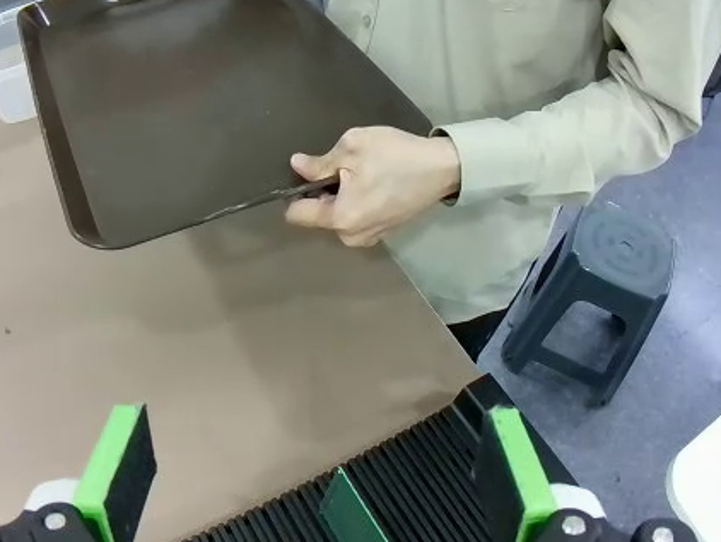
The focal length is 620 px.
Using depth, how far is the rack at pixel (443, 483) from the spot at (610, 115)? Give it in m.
Roughly 0.338 m
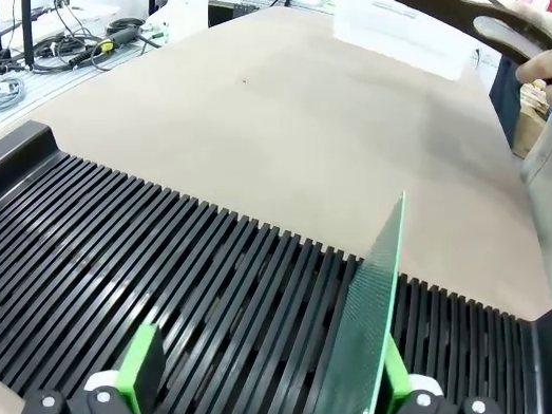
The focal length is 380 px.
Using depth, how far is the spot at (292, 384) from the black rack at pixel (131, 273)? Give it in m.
Roughly 0.114 m
